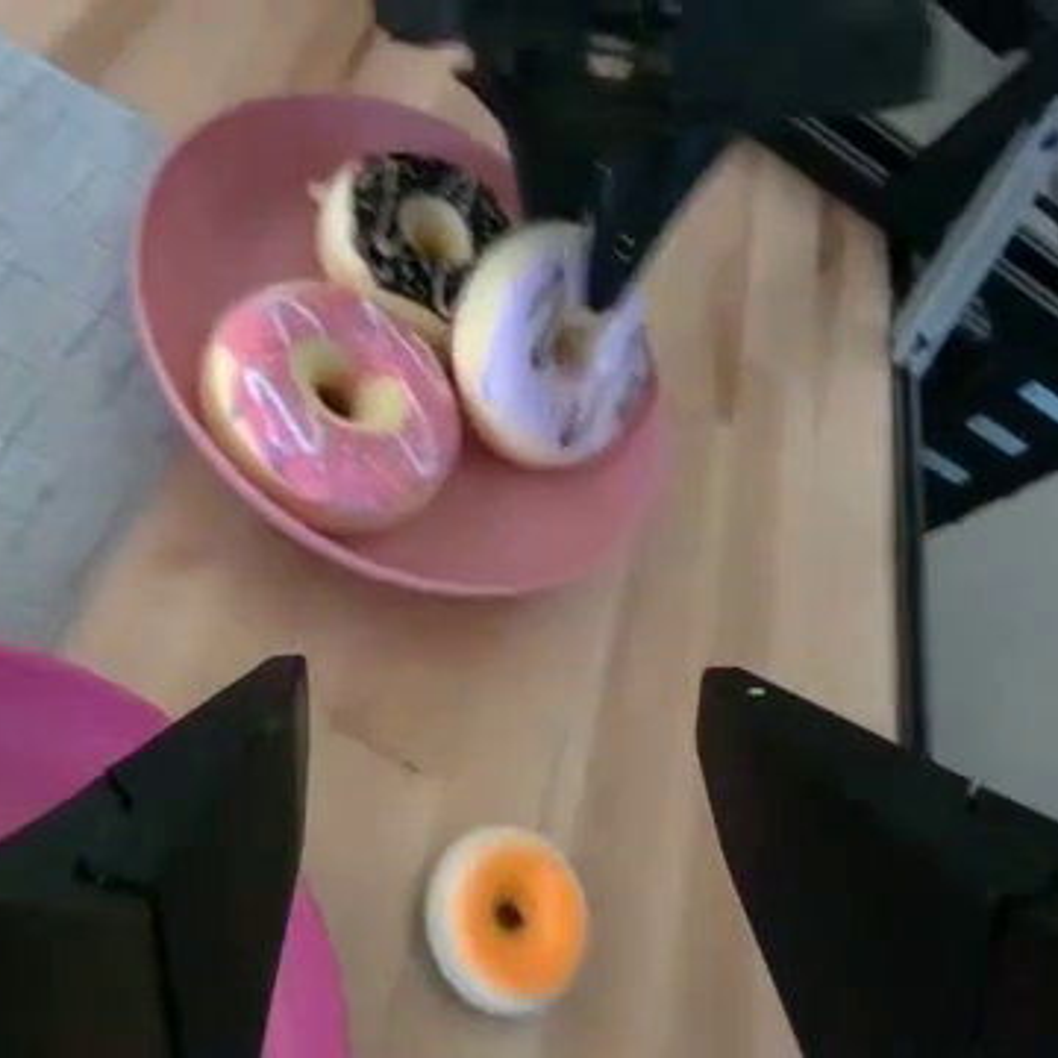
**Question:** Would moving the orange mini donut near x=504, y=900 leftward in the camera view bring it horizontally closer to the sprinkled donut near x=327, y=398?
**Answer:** yes

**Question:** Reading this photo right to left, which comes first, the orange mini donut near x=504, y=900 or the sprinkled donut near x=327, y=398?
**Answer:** the orange mini donut

